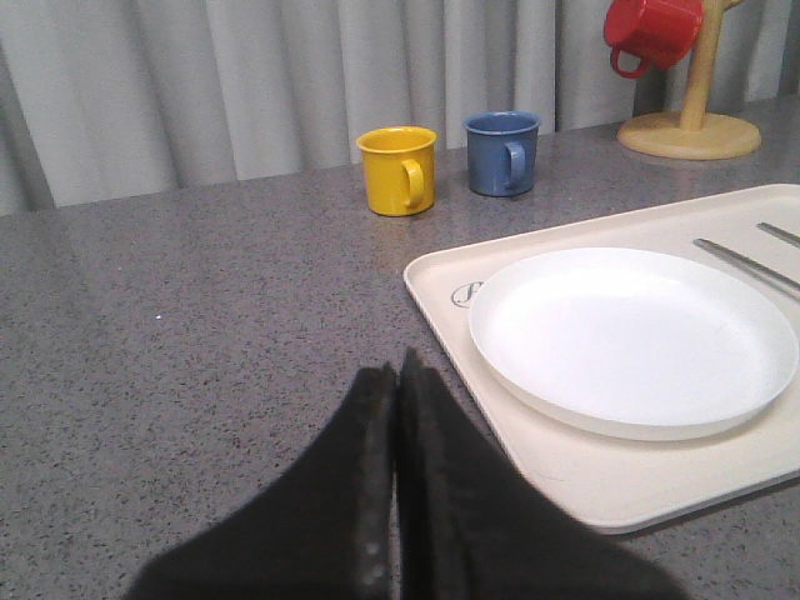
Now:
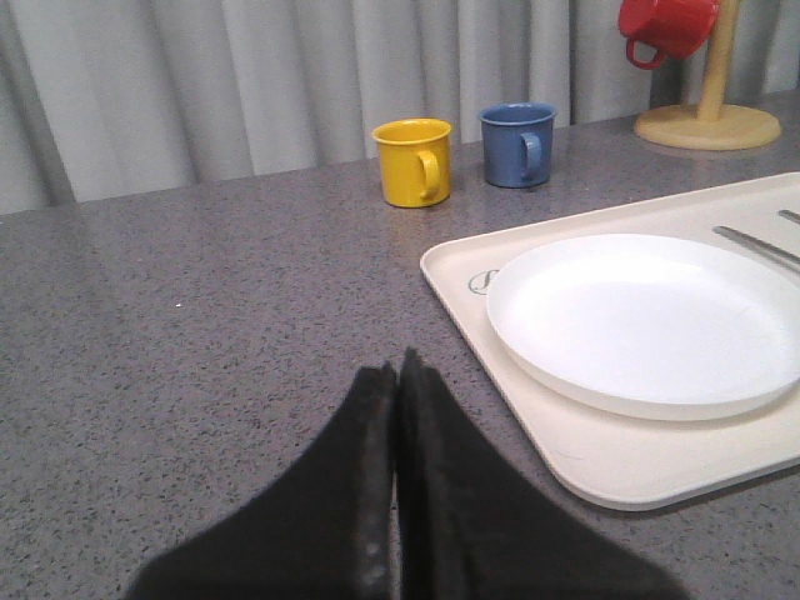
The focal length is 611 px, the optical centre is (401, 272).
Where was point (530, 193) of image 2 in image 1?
[514, 201]
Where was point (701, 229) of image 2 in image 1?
[682, 242]
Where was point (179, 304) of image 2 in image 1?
[159, 316]
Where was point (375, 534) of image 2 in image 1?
on the gripper
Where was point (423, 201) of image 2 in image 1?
[407, 210]
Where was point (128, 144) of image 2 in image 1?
[108, 148]
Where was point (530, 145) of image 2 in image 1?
[514, 155]
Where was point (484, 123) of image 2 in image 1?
[469, 131]
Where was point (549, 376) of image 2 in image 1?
[529, 396]
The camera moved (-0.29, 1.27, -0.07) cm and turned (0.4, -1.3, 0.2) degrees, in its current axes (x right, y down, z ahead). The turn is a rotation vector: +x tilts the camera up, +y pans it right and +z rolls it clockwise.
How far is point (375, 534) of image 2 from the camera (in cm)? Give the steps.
In image 1: it moves with the camera, so can't triangulate
Depth ≈ 6.7 cm
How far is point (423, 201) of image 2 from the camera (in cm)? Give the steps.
In image 1: (407, 210)
Lens distortion: small
Corrected for the turn = (407, 210) rotated by (-0.4, 1.3, -0.2) degrees = (421, 214)
Parallax in y = 214 − 201 = 13 px
Pixels from centre = 214 − 272 = -58 px
Depth = (focal length × move down − pixels from centre × move ahead) / parallax = (611 × 1.27 − (-58) × (-0.07)) / 13 = (775.97 − 4.06) / 13 = 771.91 / 13 = 59.4 cm
